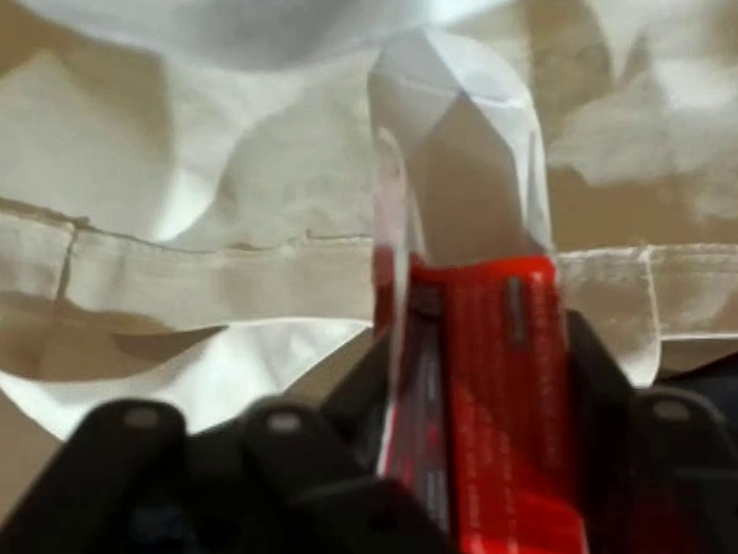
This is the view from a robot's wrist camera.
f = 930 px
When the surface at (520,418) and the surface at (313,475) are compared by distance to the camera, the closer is the surface at (313,475).
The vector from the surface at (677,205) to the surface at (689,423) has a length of 16 cm.
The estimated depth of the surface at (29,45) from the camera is 26 cm.
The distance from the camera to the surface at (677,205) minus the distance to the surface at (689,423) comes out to 15 cm.
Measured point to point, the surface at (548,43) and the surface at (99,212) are 15 cm apart.
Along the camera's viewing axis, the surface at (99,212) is 28 cm out.
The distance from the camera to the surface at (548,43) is 29 cm.
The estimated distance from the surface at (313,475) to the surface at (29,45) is 20 cm.
